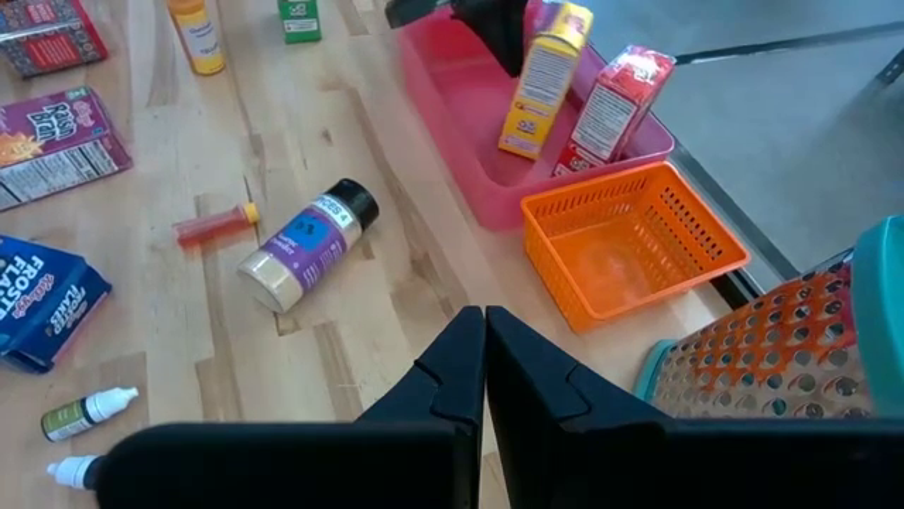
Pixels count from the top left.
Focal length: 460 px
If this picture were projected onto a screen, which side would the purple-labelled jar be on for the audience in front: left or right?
Left
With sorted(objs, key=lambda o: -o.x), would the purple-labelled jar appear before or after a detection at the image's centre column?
After
